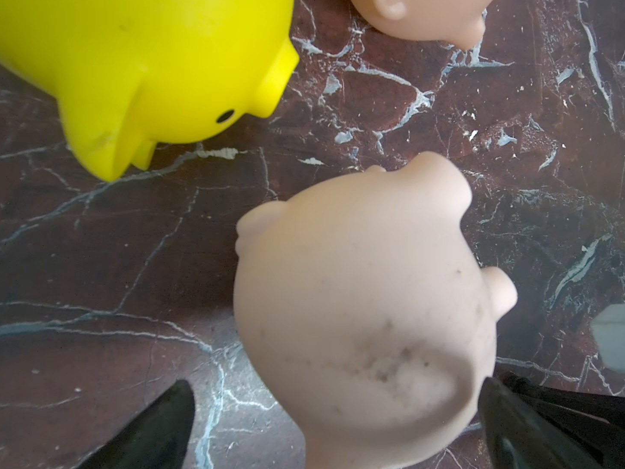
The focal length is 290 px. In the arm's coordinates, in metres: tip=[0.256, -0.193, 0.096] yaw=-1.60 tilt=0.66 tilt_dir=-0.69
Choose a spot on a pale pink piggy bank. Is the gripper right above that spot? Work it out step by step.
Pale pink piggy bank: pixel (371, 306)
Where the gripper would land: (334, 390)
Error right in the image ≈ 0.005 m
Error up in the image ≈ 0.028 m
Image right, in the arm's axes = (cos(yaw), sin(yaw)) = (cos(-1.60), sin(-1.60)) = (-0.029, -1.000)
Image up, in the arm's axes = (-sin(yaw), cos(yaw)) = (1.000, -0.029)
Move = error right · image right + error up · image up = 0.005 · (-0.029, -1.000) + 0.028 · (1.000, -0.029) = (0.028, -0.006) m
Goal = tip + move = (0.256, -0.193) + (0.028, -0.006) = (0.284, -0.199) m
Distance to move = √(0.028² + (-0.006)²) = 0.029 m
Lined up (within 0.02 m)? 0.029 ≥ 0.02, so no
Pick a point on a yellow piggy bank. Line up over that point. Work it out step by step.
Yellow piggy bank: pixel (159, 53)
Where the gripper would land: (334, 390)
Error right in the image ≈ -0.052 m
Error up in the image ≈ 0.094 m
Image right, in the arm's axes = (cos(yaw), sin(yaw)) = (cos(-1.60), sin(-1.60)) = (-0.029, -1.000)
Image up, in the arm's axes = (-sin(yaw), cos(yaw)) = (1.000, -0.029)
Move = error right · image right + error up · image up = -0.052 · (-0.029, -1.000) + 0.094 · (1.000, -0.029) = (0.096, 0.049) m
Goal = tip + move = (0.256, -0.193) + (0.096, 0.049) = (0.352, -0.144) m
Distance to move = √(0.096² + 0.049²) = 0.108 m
Lined up to begin with (within 0.02 m)? 0.108 ≥ 0.02, so no
